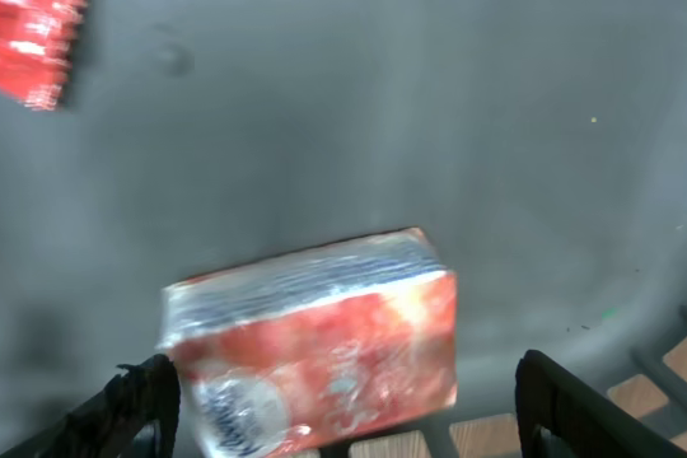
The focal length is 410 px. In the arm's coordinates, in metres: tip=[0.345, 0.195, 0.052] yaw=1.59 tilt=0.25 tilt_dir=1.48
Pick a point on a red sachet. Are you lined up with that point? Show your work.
Red sachet: pixel (10, 33)
Spot straight below the gripper: (346, 349)
Error right in the picture ~ -0.058 m
Error up in the picture ~ 0.070 m
Picture right, in the arm's axes = (cos(yaw), sin(yaw)) = (cos(1.59), sin(1.59)) = (-0.019, 1.000)
Picture up, in the arm's axes = (-sin(yaw), cos(yaw)) = (-1.000, -0.019)
Move = error right * picture right + error up * picture up = -0.058 * (-0.019, 1.000) + 0.070 * (-1.000, -0.019) = (-0.069, -0.059) m
New position = tip + move = (0.345, 0.195) + (-0.069, -0.059) = (0.276, 0.136) m
Distance to move = sqrt((-0.069)**2 + (-0.059)**2) = 0.091 m
Lined up (within 0.02 m)? 0.091 >= 0.02, so no
